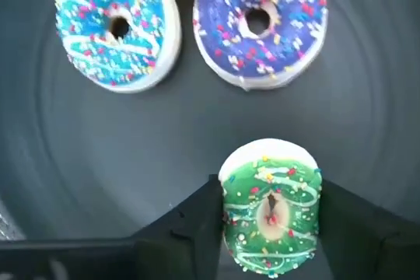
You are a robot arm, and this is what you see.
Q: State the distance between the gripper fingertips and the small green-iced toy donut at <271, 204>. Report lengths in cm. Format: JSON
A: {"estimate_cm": 2.0}
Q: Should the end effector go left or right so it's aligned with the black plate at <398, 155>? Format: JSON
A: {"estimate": "right"}
